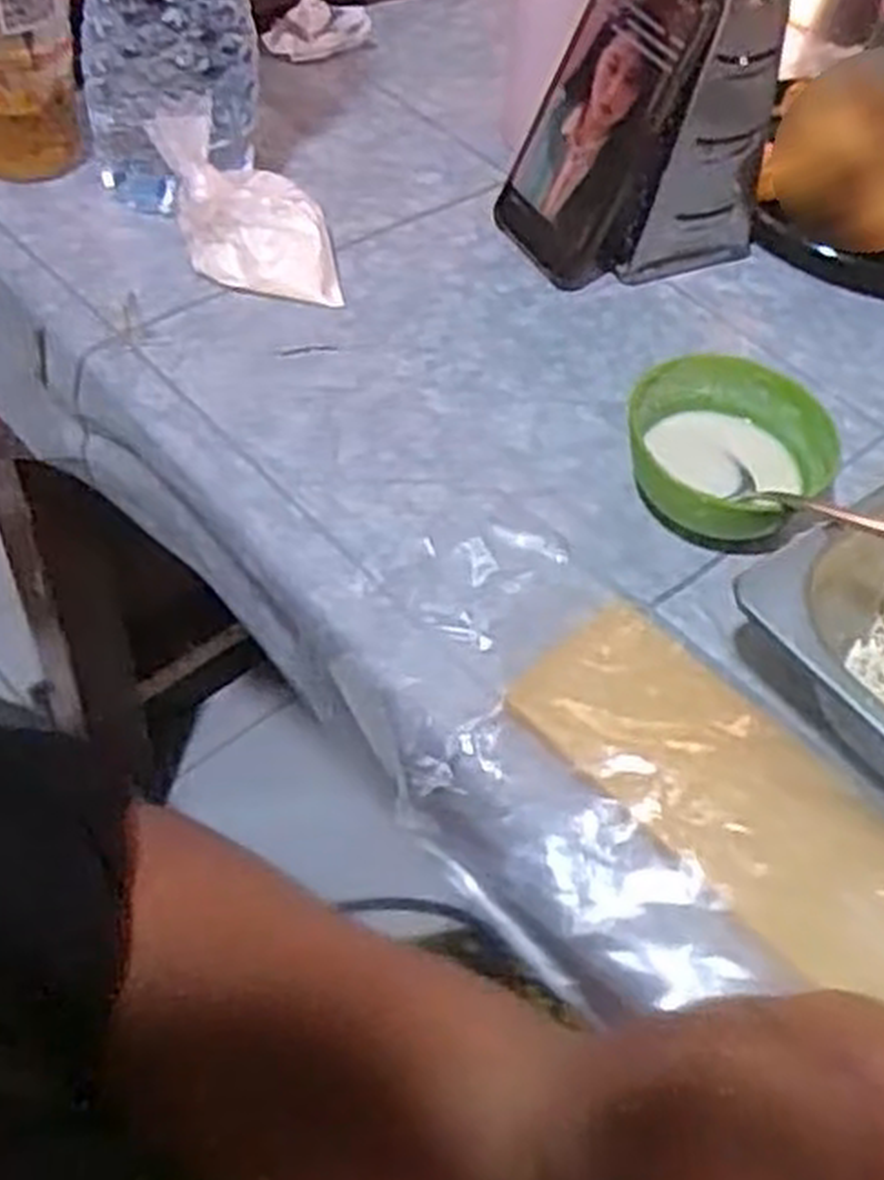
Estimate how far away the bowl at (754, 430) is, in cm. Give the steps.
Opposite edges: (628, 450), (841, 450)
Physical size ≈ 9.7 cm
Size in the image = 841 - 628 = 213 px
Focal length ≈ 1160 px
Depth = focal length × physical size / size in the image = 1160 × 9.7 / 213 = 52.8 cm
